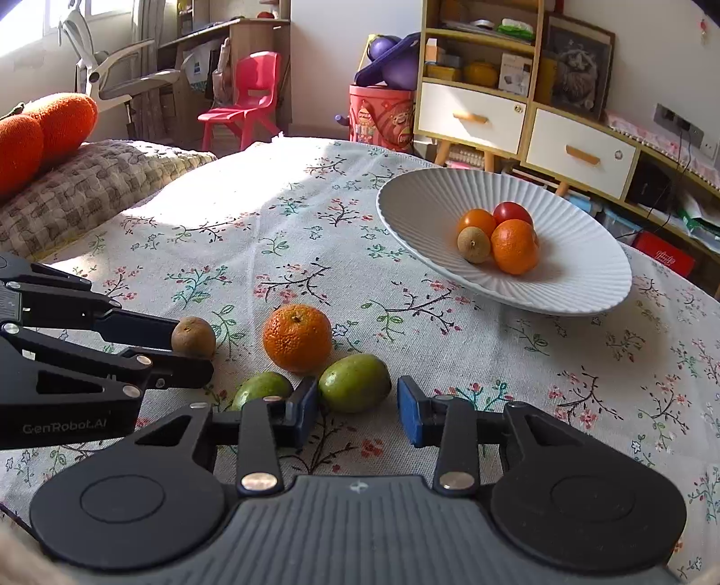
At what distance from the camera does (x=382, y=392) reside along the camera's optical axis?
0.149 m

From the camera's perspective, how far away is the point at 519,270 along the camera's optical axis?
21.9 cm

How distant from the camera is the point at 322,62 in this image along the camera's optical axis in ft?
4.145

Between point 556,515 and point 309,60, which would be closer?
point 556,515

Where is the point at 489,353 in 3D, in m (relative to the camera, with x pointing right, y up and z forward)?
(0.075, -0.027, 0.179)

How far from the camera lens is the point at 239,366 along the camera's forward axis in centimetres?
17.2

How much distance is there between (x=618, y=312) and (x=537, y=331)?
10.6cm

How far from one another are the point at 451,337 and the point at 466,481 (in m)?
0.140

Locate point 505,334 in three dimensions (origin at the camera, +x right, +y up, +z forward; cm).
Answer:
(9.0, -1.7, 19.1)

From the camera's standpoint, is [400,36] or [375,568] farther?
[400,36]

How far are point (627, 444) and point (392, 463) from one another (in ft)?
0.460

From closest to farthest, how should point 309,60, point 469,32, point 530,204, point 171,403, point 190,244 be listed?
point 171,403
point 190,244
point 530,204
point 469,32
point 309,60

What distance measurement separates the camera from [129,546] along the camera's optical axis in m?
0.032

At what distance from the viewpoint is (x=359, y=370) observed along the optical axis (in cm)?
14.7

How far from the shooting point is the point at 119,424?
8.6cm

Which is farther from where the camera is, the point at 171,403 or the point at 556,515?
the point at 171,403

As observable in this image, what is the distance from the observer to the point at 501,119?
87.4 centimetres

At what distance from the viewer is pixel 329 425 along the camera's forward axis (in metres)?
0.150

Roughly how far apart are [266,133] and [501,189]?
1303mm

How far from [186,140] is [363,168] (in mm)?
1780

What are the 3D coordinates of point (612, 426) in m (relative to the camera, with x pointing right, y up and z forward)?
(0.148, -0.070, 0.143)

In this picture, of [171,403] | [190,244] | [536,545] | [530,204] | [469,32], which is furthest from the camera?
[469,32]

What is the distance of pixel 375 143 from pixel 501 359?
3.773 feet
